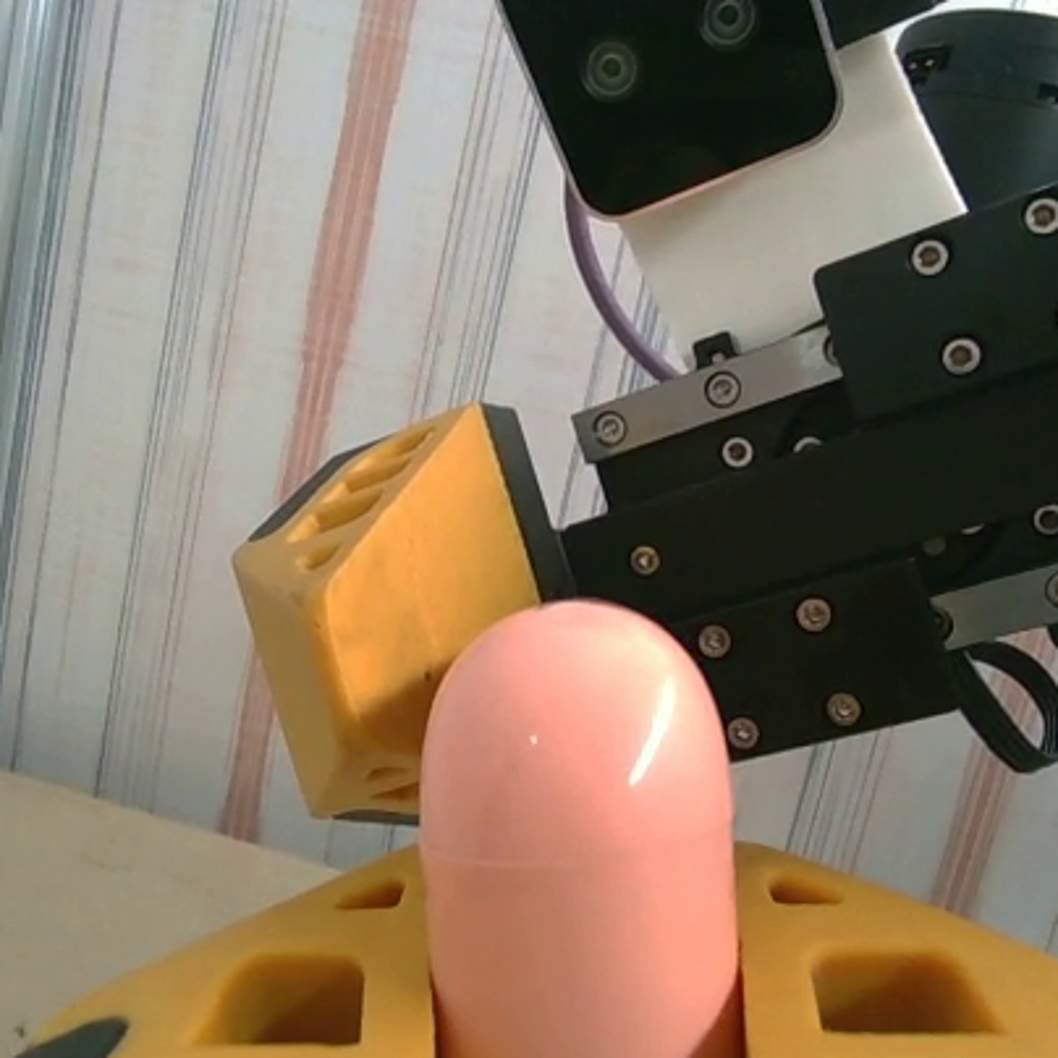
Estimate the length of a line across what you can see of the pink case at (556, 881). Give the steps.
Physical span ~ 1.9 cm
Edges: (427, 888), (730, 874)
Span in the image = sqrt((730 - 427)**2 + (888 - 874)**2) = 303 px
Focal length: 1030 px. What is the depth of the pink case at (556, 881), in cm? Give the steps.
Distance = focal length * physical span / span in the image = 1030 * 1.9 / 303 = 6.5 cm
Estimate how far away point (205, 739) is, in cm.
78.0
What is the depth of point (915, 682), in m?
0.153
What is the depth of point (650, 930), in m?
0.061
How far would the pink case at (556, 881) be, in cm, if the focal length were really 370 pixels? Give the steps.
Distance = focal length * physical span / span in the image = 370 * 1.9 / 303 = 2.3 cm
